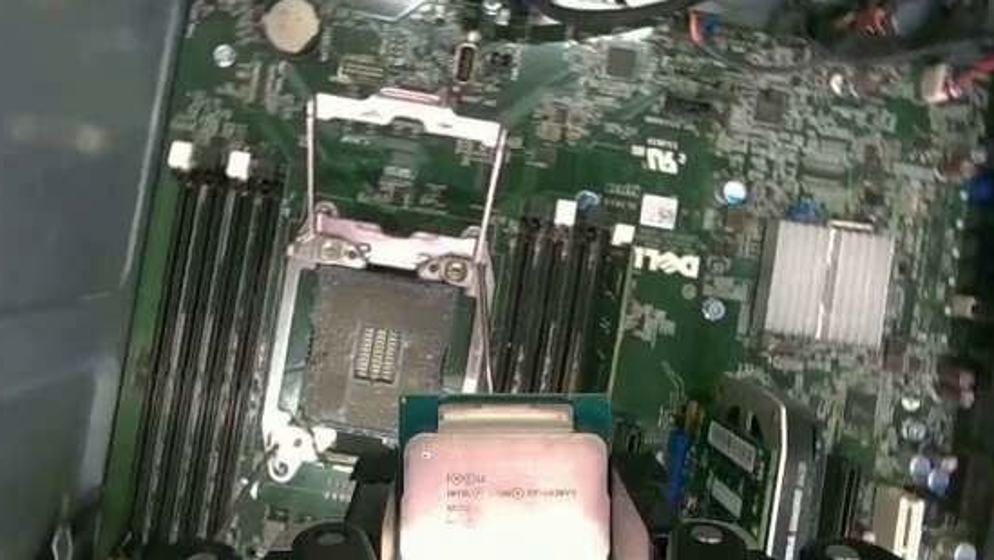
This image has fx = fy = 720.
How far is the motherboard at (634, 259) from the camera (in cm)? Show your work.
Real span: about 30.7 cm
Edge pixels: (148, 246), (957, 269)
Apparent span = sqrt((957 - 148)^2 + (269 - 246)^2) = 809 px
Distance = focal length * real span / apparent span = 720 * 30.7 / 809 = 27.3 cm
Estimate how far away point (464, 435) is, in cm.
14.5
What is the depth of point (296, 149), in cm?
26.8
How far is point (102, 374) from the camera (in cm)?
25.6
